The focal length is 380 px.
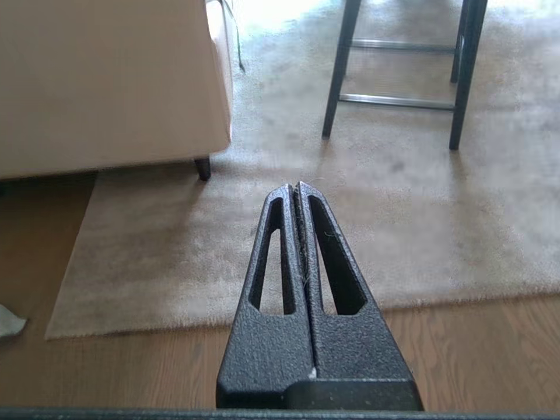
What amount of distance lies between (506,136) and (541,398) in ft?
2.428

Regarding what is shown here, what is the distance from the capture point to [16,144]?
86.6cm

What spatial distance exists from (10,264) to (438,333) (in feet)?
3.411

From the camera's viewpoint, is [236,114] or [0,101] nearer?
[0,101]

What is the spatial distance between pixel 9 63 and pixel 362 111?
38.39 inches

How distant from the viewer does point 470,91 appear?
128.6 cm

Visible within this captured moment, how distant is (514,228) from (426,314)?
1.100ft

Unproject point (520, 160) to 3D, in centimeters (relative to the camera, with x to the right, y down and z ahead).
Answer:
(67.1, -13.8, 107.5)

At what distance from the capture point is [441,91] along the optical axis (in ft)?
4.284

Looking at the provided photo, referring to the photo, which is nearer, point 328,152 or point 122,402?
point 122,402

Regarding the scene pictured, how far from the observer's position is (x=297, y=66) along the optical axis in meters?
1.474

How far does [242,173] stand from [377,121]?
47.7 centimetres

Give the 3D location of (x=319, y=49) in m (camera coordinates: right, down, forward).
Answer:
(0.159, -0.661, 1.553)

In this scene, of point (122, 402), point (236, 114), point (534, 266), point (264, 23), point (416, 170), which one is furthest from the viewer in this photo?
point (264, 23)

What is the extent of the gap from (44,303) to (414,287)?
855mm

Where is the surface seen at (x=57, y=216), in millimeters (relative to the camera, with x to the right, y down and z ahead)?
(-632, 19, 1034)

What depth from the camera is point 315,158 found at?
112.6 centimetres

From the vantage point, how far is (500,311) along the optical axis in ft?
2.625

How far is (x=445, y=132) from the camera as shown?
116.6 cm

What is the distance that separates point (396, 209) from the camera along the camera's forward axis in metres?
0.981

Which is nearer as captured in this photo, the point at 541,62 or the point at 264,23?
the point at 541,62

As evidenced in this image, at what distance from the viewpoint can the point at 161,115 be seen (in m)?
0.847

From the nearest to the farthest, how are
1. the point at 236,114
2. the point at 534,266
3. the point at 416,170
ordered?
the point at 534,266, the point at 416,170, the point at 236,114
